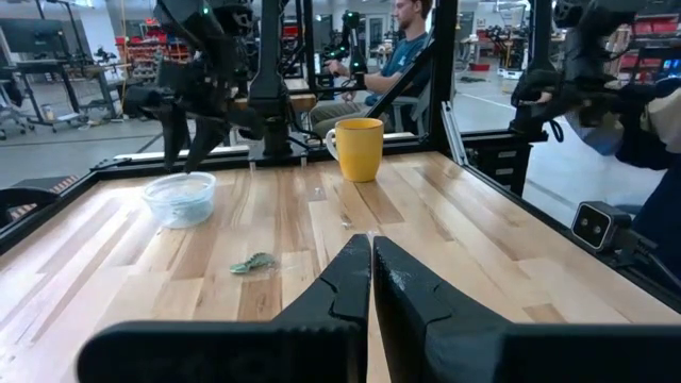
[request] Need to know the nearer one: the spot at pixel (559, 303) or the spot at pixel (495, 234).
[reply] the spot at pixel (559, 303)
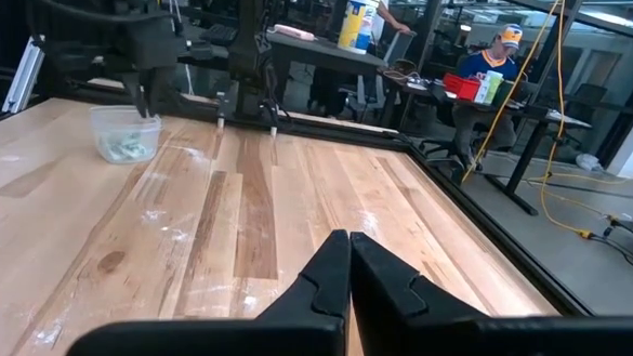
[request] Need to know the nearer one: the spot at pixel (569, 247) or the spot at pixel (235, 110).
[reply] the spot at pixel (235, 110)
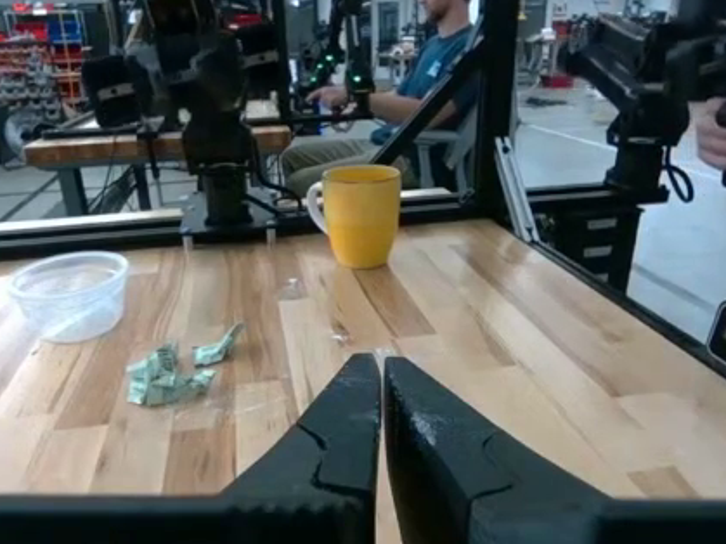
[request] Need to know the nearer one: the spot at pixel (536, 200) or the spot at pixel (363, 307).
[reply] the spot at pixel (363, 307)
